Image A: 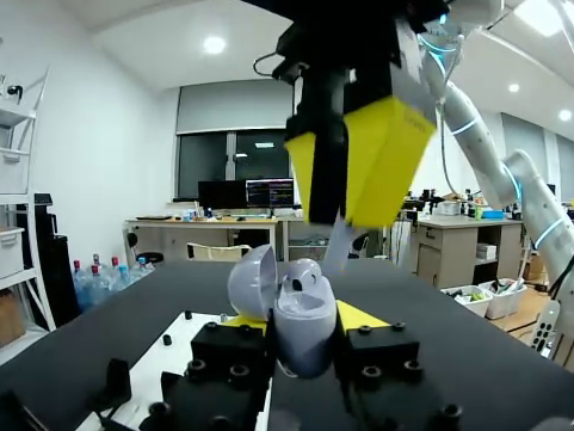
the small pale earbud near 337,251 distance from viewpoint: 8.5 cm
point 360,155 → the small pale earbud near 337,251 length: 3.4 cm
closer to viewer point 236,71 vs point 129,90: Point 129,90
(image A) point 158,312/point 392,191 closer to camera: Point 392,191
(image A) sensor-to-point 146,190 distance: 282.7 cm
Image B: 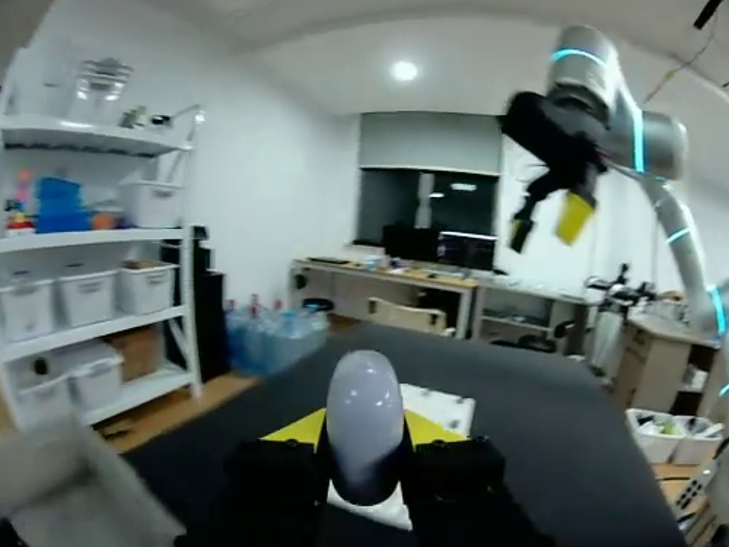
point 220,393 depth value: 165.3 cm
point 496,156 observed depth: 280.6 cm
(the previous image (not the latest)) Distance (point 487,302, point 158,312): 179.2 cm
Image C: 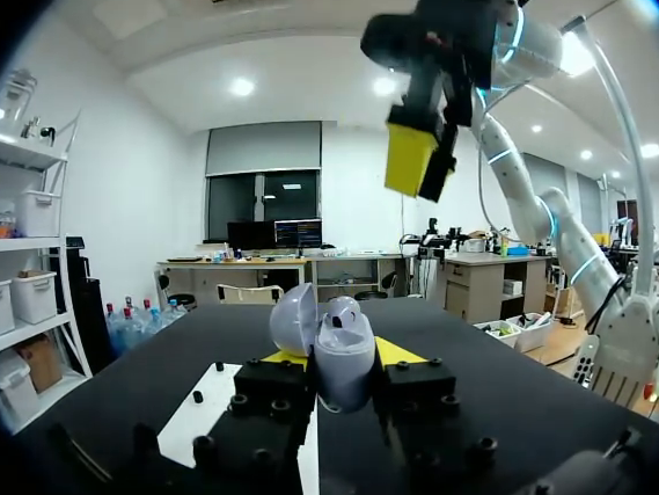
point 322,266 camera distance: 280.6 cm
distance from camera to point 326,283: 261.0 cm
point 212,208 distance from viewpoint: 297.8 cm
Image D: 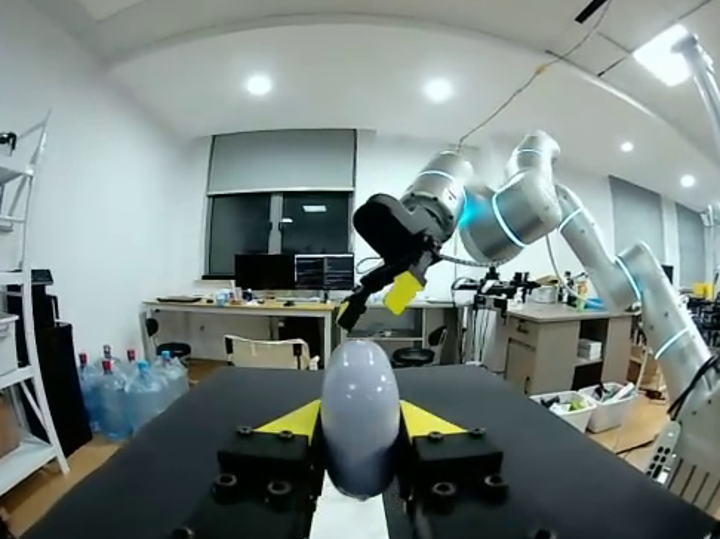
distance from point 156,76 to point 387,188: 237.1 cm
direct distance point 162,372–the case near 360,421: 189.5 cm
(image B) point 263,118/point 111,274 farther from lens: Point 263,118
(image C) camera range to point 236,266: 221.1 cm
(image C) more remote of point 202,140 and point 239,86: Point 202,140
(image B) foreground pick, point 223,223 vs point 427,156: Point 223,223
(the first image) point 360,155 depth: 6.8 cm
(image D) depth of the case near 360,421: 8.6 cm
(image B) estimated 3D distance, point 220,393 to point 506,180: 307.3 cm
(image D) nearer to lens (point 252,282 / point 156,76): Point 156,76
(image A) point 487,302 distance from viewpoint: 119.4 cm
